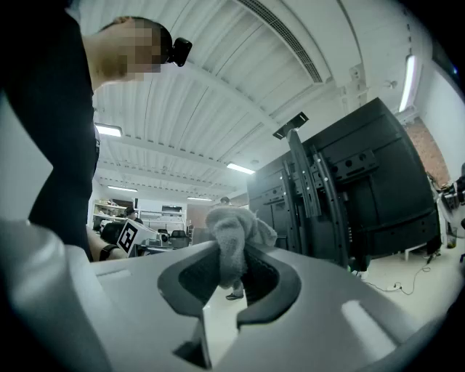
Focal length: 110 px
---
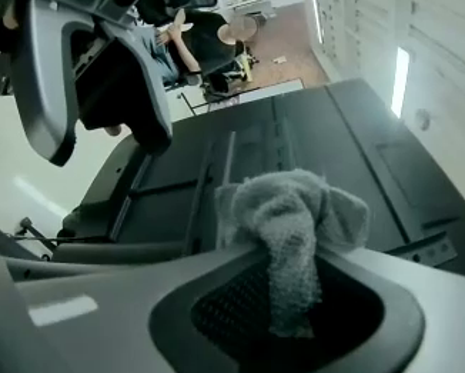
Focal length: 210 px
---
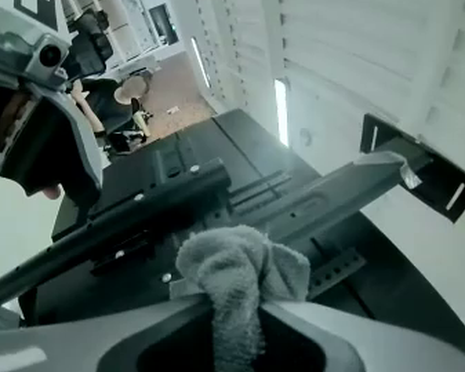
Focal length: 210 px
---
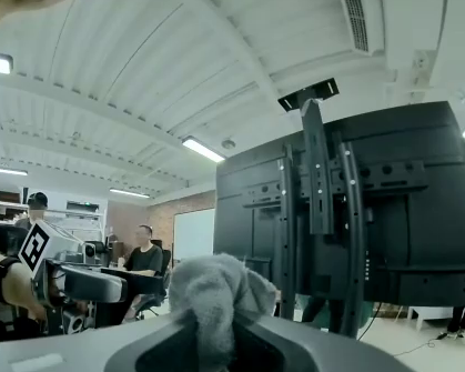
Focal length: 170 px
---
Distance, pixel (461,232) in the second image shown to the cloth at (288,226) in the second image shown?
0.9 ft
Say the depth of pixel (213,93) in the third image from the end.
12.7 ft
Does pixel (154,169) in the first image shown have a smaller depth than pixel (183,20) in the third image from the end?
No
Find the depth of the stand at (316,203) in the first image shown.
1.4 ft
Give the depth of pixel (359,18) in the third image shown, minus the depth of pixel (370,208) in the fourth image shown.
2.2 ft
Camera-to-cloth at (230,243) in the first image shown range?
0.3 ft
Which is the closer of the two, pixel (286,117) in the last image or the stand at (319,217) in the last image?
The stand at (319,217) in the last image
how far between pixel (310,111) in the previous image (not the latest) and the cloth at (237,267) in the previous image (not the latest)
8.5 ft
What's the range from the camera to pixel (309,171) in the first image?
1.6 ft
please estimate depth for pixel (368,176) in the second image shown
0.9 ft
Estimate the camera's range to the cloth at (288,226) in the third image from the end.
0.3 ft
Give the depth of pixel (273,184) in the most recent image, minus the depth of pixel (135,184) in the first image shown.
-10.6 ft
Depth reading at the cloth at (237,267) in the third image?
0.3 ft
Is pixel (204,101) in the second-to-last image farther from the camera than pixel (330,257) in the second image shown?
Yes
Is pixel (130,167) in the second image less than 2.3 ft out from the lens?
Yes
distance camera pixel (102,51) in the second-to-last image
6.4 ft
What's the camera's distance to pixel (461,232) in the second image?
0.6 ft
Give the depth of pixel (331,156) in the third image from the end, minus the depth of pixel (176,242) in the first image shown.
-6.4 ft
